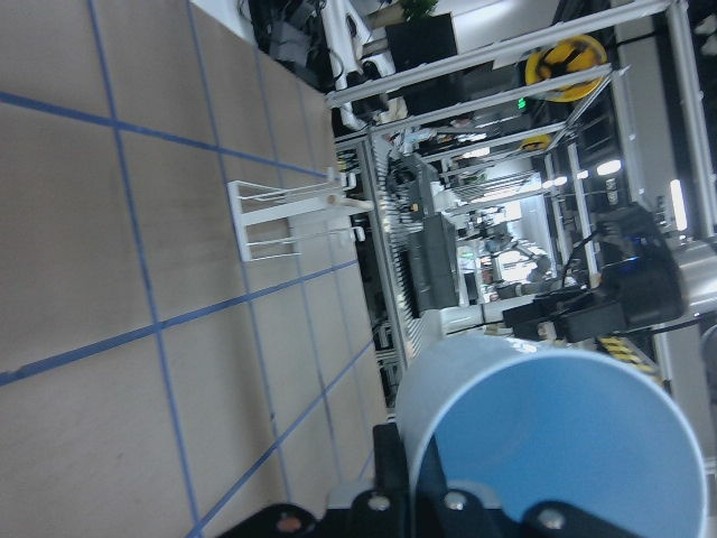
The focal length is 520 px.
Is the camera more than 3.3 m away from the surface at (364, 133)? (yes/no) No
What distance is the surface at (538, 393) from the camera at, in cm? 19.2 cm
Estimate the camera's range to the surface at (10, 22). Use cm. 48.1 cm
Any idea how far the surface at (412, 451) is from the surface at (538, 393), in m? 0.074 m
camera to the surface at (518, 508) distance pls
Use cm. 18.2 cm
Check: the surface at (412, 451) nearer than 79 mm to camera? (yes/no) No
